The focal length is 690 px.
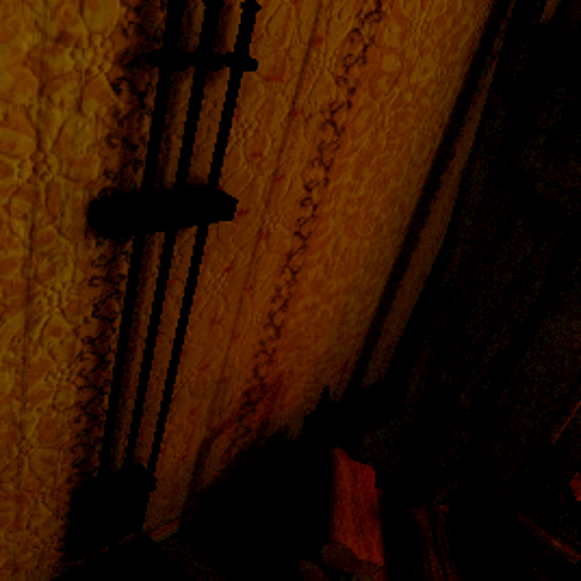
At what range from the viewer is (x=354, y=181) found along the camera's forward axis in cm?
153

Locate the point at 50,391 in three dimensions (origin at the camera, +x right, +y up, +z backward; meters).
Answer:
(-0.41, -0.17, -1.12)

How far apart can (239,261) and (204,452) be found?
0.51 metres

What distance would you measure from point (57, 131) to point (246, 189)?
0.42 metres

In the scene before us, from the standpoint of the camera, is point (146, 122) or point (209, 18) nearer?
point (209, 18)

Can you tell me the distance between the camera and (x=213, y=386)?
1.50m

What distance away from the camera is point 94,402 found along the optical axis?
122 centimetres

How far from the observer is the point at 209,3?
3.12 ft

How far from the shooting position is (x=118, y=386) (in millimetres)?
1154

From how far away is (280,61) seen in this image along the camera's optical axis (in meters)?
1.19

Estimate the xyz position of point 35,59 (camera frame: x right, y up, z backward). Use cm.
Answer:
(-31, 27, -86)

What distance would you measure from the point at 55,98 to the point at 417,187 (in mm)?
1025

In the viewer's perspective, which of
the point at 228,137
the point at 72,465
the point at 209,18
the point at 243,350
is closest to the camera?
the point at 209,18

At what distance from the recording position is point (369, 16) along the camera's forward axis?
1.31 meters

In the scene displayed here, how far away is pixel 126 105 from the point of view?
0.99 meters

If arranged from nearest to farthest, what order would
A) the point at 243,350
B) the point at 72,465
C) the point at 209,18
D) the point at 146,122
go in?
the point at 209,18, the point at 146,122, the point at 72,465, the point at 243,350

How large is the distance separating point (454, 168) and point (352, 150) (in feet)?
1.49

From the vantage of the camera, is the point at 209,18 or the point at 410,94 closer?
the point at 209,18

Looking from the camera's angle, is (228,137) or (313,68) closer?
(228,137)

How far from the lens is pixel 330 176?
1453 millimetres

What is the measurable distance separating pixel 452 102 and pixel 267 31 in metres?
0.65

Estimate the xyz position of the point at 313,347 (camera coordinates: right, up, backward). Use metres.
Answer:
(0.04, -0.15, -1.76)

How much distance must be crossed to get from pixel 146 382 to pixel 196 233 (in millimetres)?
276
